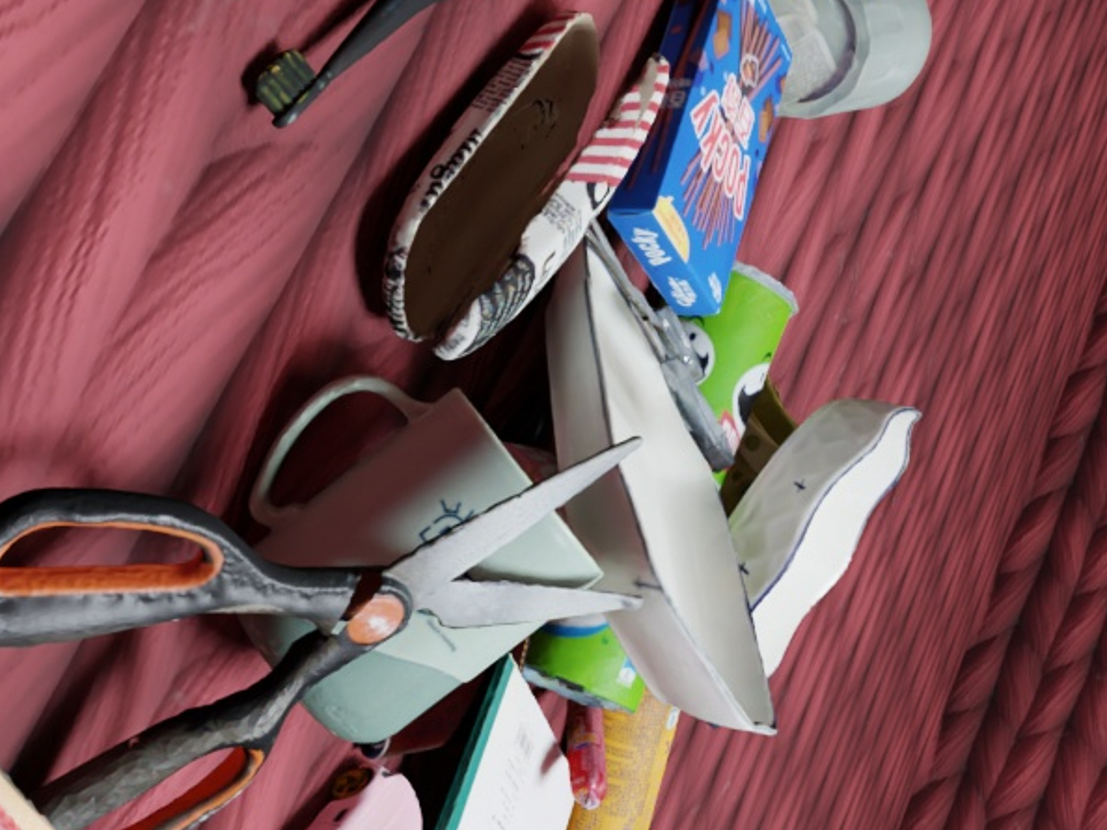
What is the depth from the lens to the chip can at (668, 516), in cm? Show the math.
Edges: (597, 241), (711, 725)
True size parallel to the image plane ≈ 25.7 cm
Apparent size = √((711 − 597)² + (725 − 241)²) = 497 px
Focal length ≈ 1710 px
Distance = focal length × true size ÷ apparent size = 1710 × 25.7 ÷ 497 = 88.4 cm
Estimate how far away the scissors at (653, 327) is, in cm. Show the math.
Edges: (597, 221), (732, 463)
True size parallel to the image plane ≈ 12.6 cm
Apparent size = √((732 − 597)² + (463 − 221)²) = 277 px
Distance = focal length × true size ÷ apparent size = 1710 × 12.6 ÷ 277 = 77.8 cm
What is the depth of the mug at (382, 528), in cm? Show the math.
Edges: (254, 646), (503, 442)
True size parallel to the image plane ≈ 11.2 cm
Apparent size = √((503 − 254)² + (646 − 442)²) = 322 px
Distance = focal length × true size ÷ apparent size = 1710 × 11.2 ÷ 322 = 59.5 cm
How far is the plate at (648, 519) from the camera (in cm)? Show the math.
Edges: (579, 248), (739, 730)
True size parallel to the image plane ≈ 21.7 cm
Apparent size = √((739 − 579)² + (730 − 248)²) = 508 px
Distance = focal length × true size ÷ apparent size = 1710 × 21.7 ÷ 508 = 73.0 cm
